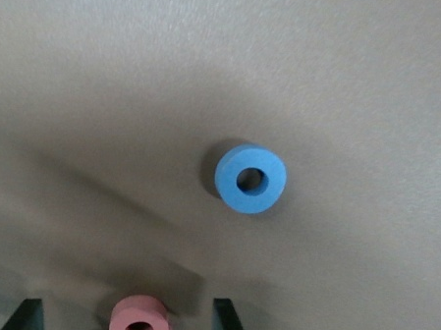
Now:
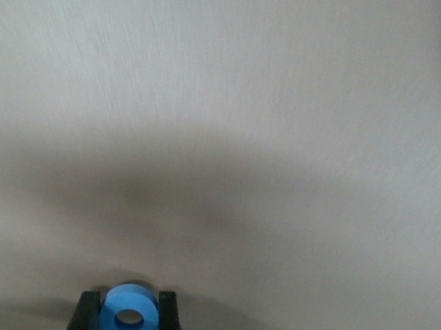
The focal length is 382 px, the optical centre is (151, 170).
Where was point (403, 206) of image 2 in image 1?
out of view
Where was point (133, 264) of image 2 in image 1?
[270, 87]
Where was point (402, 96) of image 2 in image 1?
out of view
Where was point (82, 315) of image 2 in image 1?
on the gripper
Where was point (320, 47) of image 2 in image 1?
out of view
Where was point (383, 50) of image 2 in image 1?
out of view
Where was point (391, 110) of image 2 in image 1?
out of view
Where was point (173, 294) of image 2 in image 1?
on the gripper
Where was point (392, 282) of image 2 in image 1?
out of view
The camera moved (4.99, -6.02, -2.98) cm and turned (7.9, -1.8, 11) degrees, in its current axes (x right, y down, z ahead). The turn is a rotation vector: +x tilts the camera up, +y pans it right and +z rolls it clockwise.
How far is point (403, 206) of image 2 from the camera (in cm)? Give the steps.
Match in image 1: out of view, so can't triangulate
Depth by eye ≈ 16.3 cm
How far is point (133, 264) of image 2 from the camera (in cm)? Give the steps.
Match in image 1: (270, 87)
Lens distortion: small
With the camera's turn undone = (270, 87) rotated by (-7.9, 1.8, -11) degrees = (267, 118)
Shift in y = 118 − 264 = -146 px
Pixels from centre = 118 − 170 = -52 px
Depth = (focal length × move down − pixels from centre × move ahead) ÷ shift = (382 × (-6.02) − (-52) × (-2.98)) ÷ (-146) = (-2299.64 − 154.96) ÷ (-146) = -2454.6 ÷ (-146) = 16.8 cm
